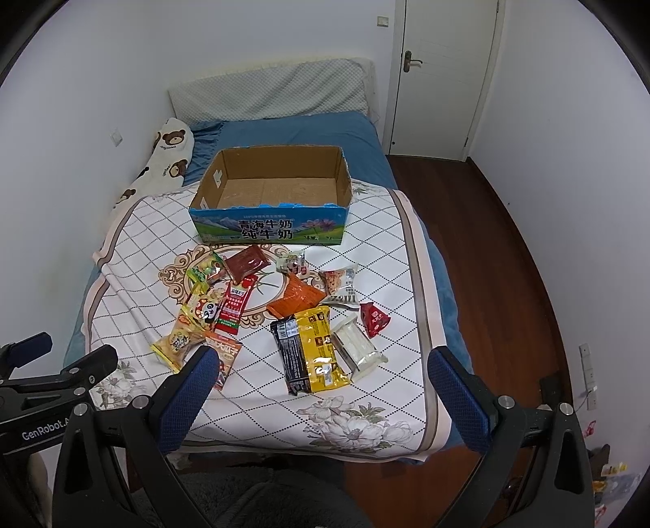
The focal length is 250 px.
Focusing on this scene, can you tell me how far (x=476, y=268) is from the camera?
1.676 meters

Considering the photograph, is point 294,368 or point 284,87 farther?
point 284,87

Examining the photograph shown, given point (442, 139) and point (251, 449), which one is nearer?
point (251, 449)

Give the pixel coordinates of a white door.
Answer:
(443, 73)

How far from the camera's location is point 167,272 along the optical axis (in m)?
0.563

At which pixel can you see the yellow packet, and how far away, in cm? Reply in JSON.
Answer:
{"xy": [321, 349], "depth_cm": 47.5}

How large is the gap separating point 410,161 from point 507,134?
3.514ft

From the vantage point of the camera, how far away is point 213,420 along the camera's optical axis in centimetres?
38.7

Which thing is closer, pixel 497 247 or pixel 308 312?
pixel 308 312

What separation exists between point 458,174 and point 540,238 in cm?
120.2

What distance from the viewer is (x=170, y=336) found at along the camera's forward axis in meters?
0.472

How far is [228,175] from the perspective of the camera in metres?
0.749

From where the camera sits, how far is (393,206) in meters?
0.675

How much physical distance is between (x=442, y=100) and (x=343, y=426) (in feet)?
7.675

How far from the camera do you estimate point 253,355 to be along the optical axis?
1.598ft

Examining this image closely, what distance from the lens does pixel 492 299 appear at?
5.058ft

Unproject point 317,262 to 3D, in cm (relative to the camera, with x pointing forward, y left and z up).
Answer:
(59.1, 2.0, 3.4)

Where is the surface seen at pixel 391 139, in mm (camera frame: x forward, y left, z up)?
(1958, -587, 1228)

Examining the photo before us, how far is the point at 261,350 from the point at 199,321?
0.155m
